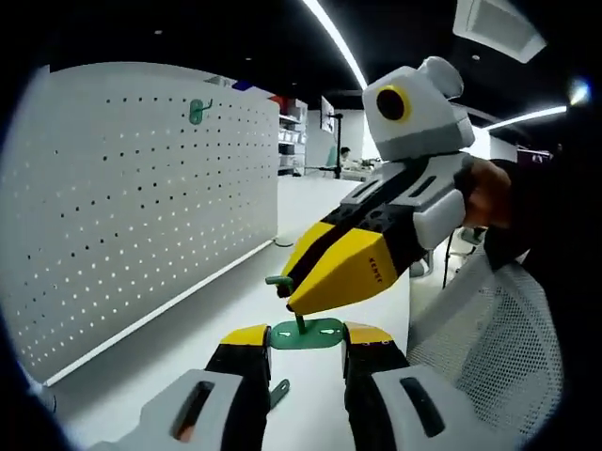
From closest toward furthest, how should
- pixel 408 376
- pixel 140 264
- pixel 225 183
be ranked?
pixel 408 376 → pixel 140 264 → pixel 225 183

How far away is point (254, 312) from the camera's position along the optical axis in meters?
0.295

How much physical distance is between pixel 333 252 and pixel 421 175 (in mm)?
80

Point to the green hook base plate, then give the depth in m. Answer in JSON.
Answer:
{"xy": [307, 334], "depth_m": 0.102}

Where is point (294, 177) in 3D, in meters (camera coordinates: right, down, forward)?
(-0.085, -0.548, 1.967)

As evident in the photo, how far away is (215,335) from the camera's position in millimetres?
238

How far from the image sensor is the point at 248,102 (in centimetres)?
33.9

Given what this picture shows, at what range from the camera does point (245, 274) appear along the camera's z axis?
1.288 ft

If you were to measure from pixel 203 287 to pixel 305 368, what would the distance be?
24.4 cm

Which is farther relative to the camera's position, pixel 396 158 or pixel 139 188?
pixel 139 188

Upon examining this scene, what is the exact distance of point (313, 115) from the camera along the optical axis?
498.7 cm

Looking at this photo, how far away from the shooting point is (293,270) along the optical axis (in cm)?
10.1

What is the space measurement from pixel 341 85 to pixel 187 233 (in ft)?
16.620

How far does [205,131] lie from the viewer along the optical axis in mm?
275

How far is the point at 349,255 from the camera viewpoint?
77 millimetres

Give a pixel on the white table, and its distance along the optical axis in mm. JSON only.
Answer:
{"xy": [188, 319], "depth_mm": 256}

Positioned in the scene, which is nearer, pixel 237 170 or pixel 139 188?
pixel 139 188

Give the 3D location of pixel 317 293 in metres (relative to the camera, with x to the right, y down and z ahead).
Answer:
(0.006, 0.026, 0.081)

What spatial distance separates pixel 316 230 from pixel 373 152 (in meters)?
5.360
